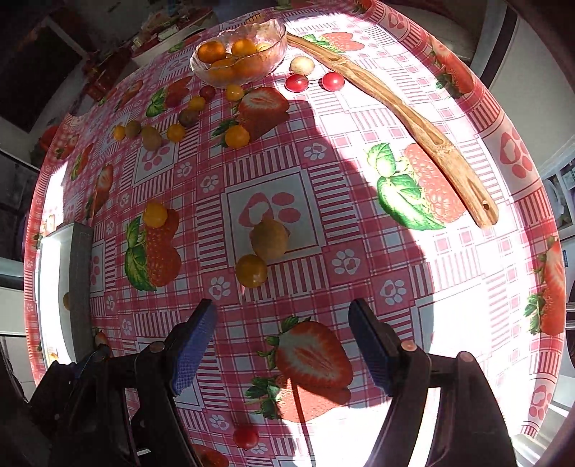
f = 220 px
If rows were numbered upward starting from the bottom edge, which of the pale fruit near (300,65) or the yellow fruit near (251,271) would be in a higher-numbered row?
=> The pale fruit
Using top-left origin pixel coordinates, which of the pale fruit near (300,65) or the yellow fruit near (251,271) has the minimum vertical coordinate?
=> The pale fruit
